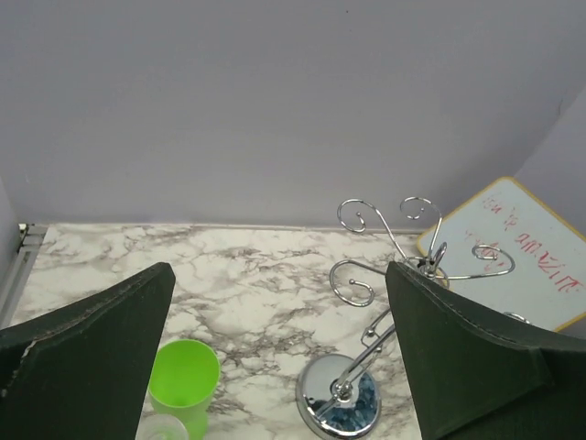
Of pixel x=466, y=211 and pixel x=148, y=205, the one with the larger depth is pixel x=466, y=211.
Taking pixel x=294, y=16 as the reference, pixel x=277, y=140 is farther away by 15.9 cm.
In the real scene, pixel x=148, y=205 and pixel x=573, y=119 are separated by 100.5 cm, point to point.
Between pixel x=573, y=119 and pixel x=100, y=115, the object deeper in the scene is pixel x=573, y=119.
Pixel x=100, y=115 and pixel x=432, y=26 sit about 61.5 cm from each other.
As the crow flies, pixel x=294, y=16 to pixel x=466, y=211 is 61.6 cm.
